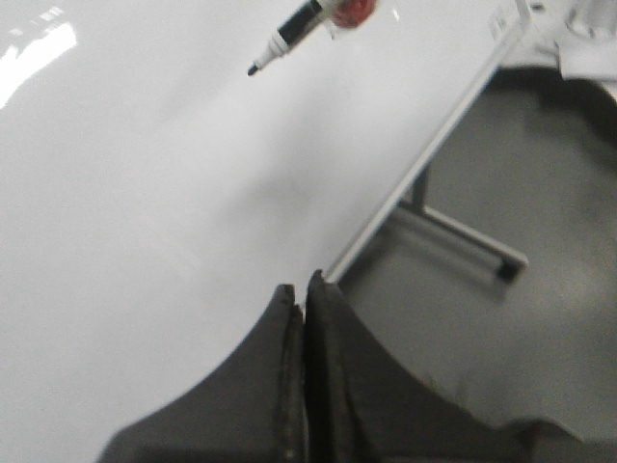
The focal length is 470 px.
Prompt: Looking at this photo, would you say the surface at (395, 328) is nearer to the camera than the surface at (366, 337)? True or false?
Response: False.

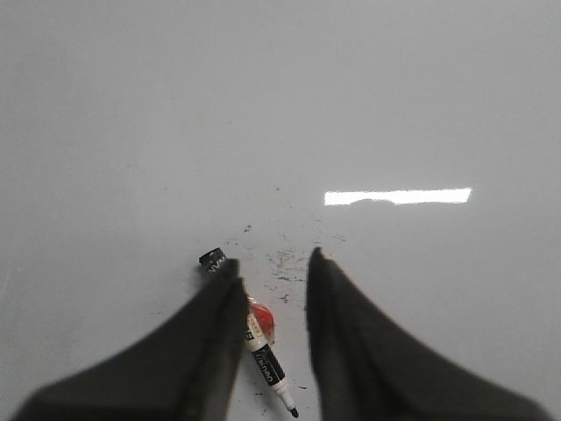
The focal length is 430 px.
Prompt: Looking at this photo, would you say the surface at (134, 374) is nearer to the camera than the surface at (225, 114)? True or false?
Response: True.

